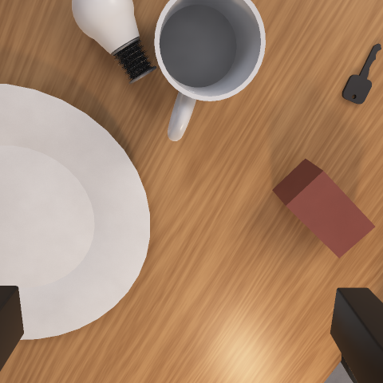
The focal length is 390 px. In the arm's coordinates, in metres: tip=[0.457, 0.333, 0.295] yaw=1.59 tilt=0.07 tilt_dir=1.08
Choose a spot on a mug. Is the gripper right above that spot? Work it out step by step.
Mug: at (207, 52)
Spot straight below the gripper: (166, 144)
Gap right in the image ≈ 0.034 m
Gap up in the image ≈ 0.078 m
Image right, in the arm's axes = (cos(yaw), sin(yaw)) = (cos(1.59), sin(1.59)) = (-0.019, 1.000)
Image up, in the arm's axes = (-sin(yaw), cos(yaw)) = (-1.000, -0.019)
Move = gap right × image right + gap up × image up = 0.034 × (-0.019, 1.000) + 0.078 × (-1.000, -0.019) = (-0.079, 0.033) m
New position = tip + move = (0.457, 0.333) + (-0.079, 0.033) = (0.378, 0.366) m
Length of the move = √((-0.079)² + 0.033²) = 0.086 m
Lined up (within 0.02 m)? 0.086 ≥ 0.02, so no
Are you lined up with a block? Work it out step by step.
Block: at (323, 207)
Spot straight below the gripper: (166, 144)
Gap right in the image ≈ 0.132 m
Gap up in the image ≈ -0.045 m
Image right, in the arm's axes = (cos(yaw), sin(yaw)) = (cos(1.59), sin(1.59)) = (-0.019, 1.000)
Image up, in the arm's axes = (-sin(yaw), cos(yaw)) = (-1.000, -0.019)
Move = gap right × image right + gap up × image up = 0.132 × (-0.019, 1.000) + (-0.045) × (-1.000, -0.019) = (0.042, 0.133) m
New position = tip + move = (0.457, 0.333) + (0.042, 0.133) = (0.499, 0.466) m
Length of the move = √(0.042² + 0.133²) = 0.139 m
Lined up (within 0.02 m)? 0.139 ≥ 0.02, so no
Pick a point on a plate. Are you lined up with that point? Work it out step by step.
Plate: at (37, 206)
Spot straight below the gripper: (166, 144)
Gap right in the image ≈ -0.114 m
Gap up in the image ≈ -0.056 m
Image right, in the arm's axes = (cos(yaw), sin(yaw)) = (cos(1.59), sin(1.59)) = (-0.019, 1.000)
Image up, in the arm's axes = (-sin(yaw), cos(yaw)) = (-1.000, -0.019)
Move = gap right × image right + gap up × image up = -0.114 × (-0.019, 1.000) + (-0.056) × (-1.000, -0.019) = (0.058, -0.113) m
New position = tip + move = (0.457, 0.333) + (0.058, -0.113) = (0.515, 0.220) m
Length of the move = √(0.058² + (-0.113)²) = 0.127 m
Lined up (within 0.02 m)? 0.127 ≥ 0.02, so no
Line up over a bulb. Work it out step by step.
Bulb: at (114, 32)
Spot straight below the gripper: (166, 144)
Gap right in the image ≈ -0.037 m
Gap up in the image ≈ 0.089 m
Image right, in the arm's axes = (cos(yaw), sin(yaw)) = (cos(1.59), sin(1.59)) = (-0.019, 1.000)
Image up, in the arm's axes = (-sin(yaw), cos(yaw)) = (-1.000, -0.019)
Move = gap right × image right + gap up × image up = -0.037 × (-0.019, 1.000) + 0.089 × (-1.000, -0.019) = (-0.088, -0.039) m
New position = tip + move = (0.457, 0.333) + (-0.088, -0.039) = (0.369, 0.294) m
Length of the move = √((-0.088)² + (-0.039)²) = 0.096 m
Lined up before moving (within 0.02 m)? 0.096 ≥ 0.02, so no
